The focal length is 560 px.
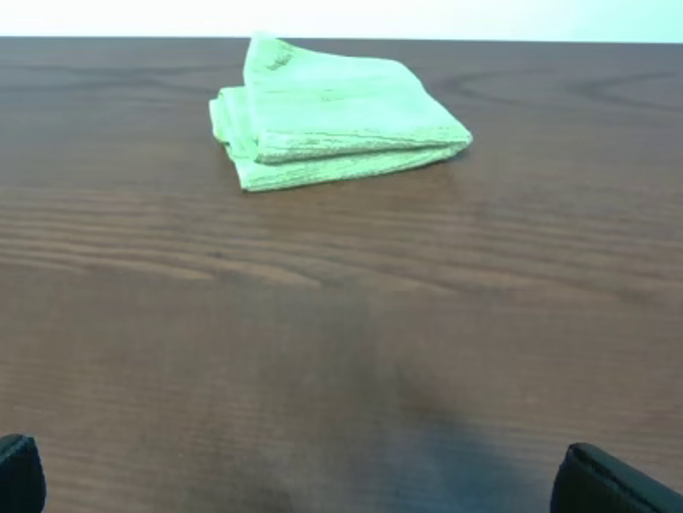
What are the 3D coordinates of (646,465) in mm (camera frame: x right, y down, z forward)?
(126, 87, 241)

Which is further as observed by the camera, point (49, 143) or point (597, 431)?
point (49, 143)

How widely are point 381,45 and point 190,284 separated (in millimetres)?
356

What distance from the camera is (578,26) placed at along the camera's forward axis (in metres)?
0.591

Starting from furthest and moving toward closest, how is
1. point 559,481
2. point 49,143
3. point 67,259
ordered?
point 49,143, point 67,259, point 559,481

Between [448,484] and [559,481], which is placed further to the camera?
[448,484]

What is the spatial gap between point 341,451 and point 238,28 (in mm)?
493

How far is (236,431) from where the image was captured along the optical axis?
244mm

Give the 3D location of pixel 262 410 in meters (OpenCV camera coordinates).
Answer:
(-0.037, 0.071, 0.252)

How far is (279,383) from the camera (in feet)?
0.866

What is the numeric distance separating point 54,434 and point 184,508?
7.2cm

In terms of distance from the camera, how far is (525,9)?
581 millimetres

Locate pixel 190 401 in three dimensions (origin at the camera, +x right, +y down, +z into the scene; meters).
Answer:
(-0.071, 0.068, 0.254)

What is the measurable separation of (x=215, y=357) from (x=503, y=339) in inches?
5.68

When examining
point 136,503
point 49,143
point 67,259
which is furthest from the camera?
point 49,143

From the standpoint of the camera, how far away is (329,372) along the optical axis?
269 millimetres

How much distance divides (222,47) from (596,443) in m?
0.478

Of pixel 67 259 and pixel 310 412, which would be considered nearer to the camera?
pixel 310 412

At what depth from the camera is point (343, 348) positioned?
0.280 metres

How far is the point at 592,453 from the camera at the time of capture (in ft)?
0.295

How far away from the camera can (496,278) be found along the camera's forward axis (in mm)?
320

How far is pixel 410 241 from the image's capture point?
1.119 feet

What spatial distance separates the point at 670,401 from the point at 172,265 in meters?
0.261
